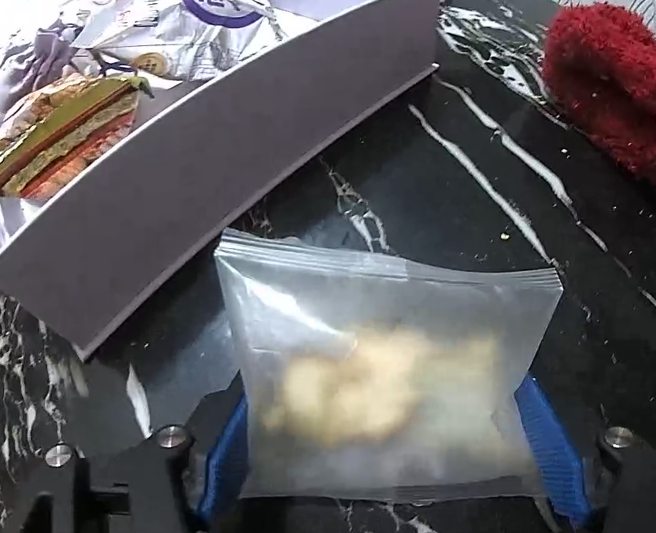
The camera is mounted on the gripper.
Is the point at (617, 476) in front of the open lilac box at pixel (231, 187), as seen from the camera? yes
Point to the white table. no white table in view
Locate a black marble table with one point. (460, 207)
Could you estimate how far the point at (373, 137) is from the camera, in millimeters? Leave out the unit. 179
